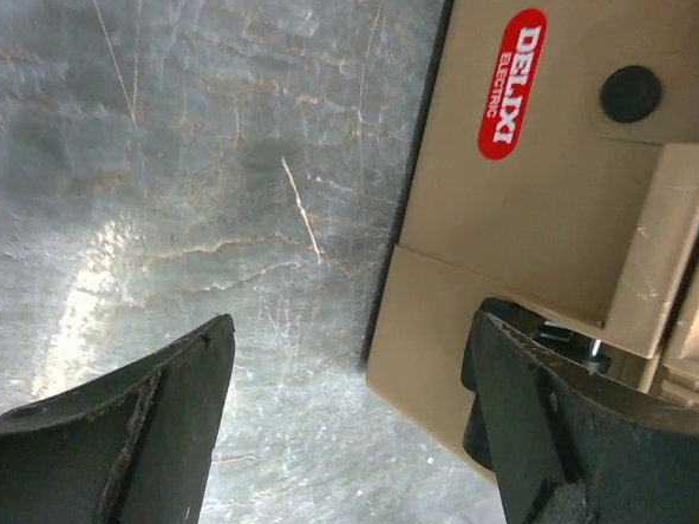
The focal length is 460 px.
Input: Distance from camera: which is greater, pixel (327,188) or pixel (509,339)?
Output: Pixel (327,188).
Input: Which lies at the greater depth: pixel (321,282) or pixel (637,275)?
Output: Pixel (321,282).
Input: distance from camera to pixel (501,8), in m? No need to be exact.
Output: 0.25 meters.
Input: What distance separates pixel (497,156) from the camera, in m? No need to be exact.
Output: 0.25 meters.
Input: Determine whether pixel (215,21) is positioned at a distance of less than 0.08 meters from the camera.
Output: Nope.
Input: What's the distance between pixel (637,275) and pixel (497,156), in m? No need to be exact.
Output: 0.10 meters.
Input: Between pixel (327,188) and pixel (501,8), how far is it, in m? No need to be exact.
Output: 0.14 meters.
